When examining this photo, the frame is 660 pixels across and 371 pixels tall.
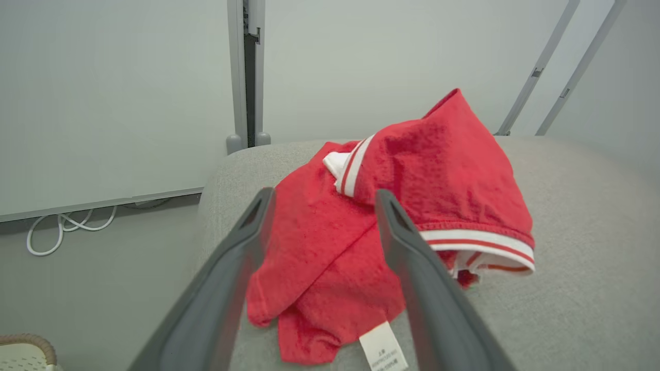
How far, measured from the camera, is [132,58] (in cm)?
48.0

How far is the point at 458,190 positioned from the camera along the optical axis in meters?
0.16

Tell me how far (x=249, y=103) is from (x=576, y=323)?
0.69 meters

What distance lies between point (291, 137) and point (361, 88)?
9.73 inches

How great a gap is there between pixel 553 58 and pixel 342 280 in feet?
3.92

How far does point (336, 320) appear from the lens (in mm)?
170

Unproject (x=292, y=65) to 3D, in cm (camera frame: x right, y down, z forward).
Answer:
(-8.6, -29.0, 61.2)

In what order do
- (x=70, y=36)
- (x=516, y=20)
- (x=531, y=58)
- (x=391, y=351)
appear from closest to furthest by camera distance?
(x=391, y=351) < (x=70, y=36) < (x=516, y=20) < (x=531, y=58)

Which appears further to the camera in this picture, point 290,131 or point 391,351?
point 290,131

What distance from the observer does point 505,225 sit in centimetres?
15.8

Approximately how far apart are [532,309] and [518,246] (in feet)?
0.41

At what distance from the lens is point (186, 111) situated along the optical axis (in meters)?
0.58

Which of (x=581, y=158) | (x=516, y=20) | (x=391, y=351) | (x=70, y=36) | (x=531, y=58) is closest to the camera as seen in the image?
(x=391, y=351)

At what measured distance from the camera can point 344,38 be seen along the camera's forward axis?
61.5cm

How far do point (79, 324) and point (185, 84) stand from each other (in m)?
0.54

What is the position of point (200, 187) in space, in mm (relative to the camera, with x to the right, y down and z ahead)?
(-362, 11, 710)

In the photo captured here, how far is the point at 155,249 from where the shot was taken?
2.085 feet

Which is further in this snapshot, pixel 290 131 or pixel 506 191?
pixel 290 131

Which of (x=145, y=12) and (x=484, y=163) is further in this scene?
(x=145, y=12)

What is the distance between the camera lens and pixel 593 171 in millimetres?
499

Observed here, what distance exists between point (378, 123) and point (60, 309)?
36.16 inches

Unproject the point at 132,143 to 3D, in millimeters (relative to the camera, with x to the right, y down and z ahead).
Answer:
(-452, -93, 570)

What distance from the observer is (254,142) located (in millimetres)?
707
